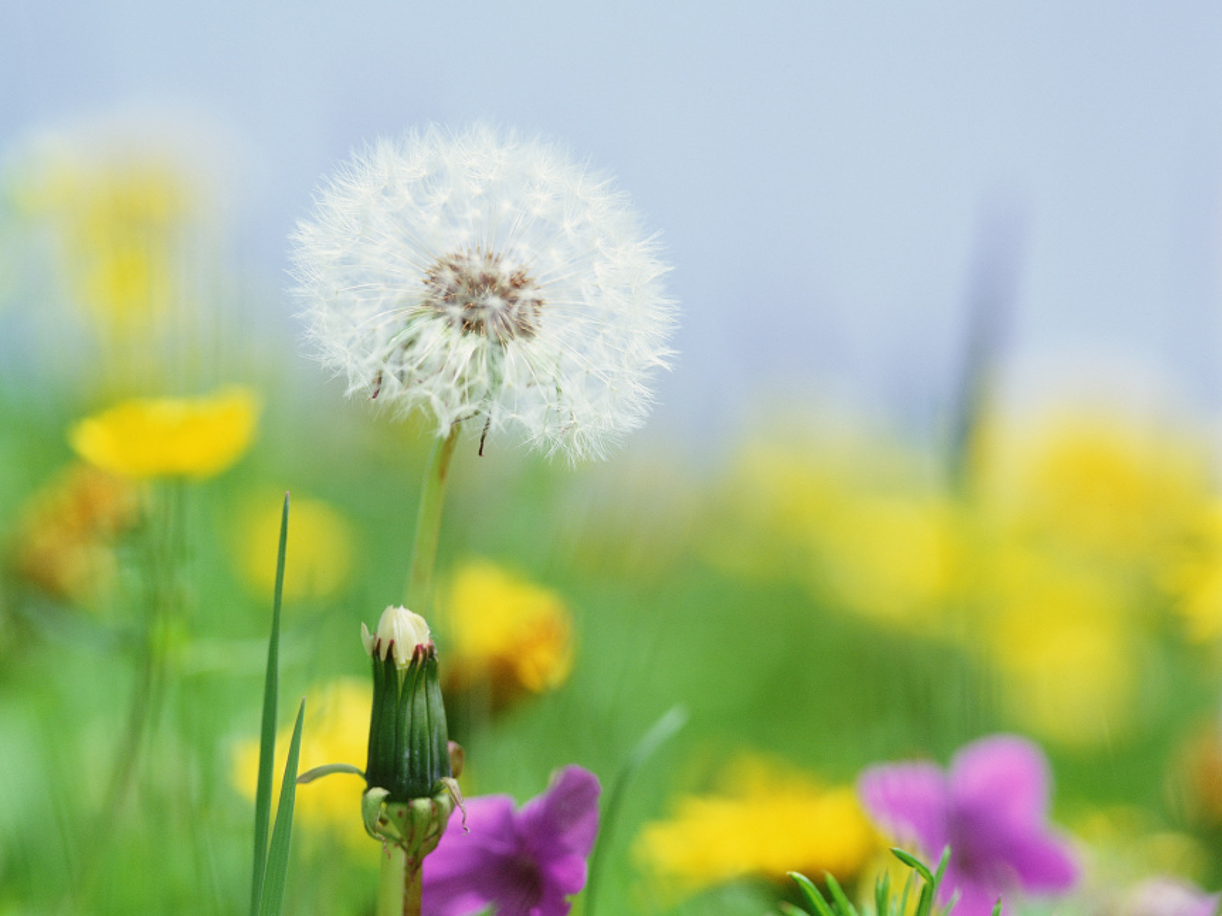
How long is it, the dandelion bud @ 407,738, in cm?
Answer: Approximately 2.5 cm.
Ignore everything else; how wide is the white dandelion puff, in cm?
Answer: My estimate is 4.6 cm.
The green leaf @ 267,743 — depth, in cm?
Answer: 14.3 cm, roughly.
